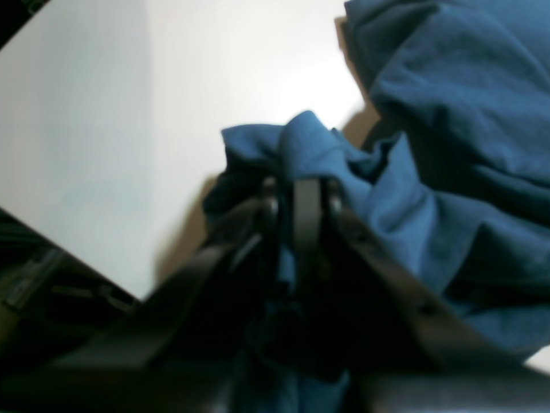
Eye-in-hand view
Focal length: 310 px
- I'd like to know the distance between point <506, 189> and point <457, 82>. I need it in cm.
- ~6.6 cm.
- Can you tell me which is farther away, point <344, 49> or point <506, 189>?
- Point <344, 49>.
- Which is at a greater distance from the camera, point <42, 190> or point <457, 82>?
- Point <42, 190>.
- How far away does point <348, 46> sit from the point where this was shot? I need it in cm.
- ~24.0 cm.
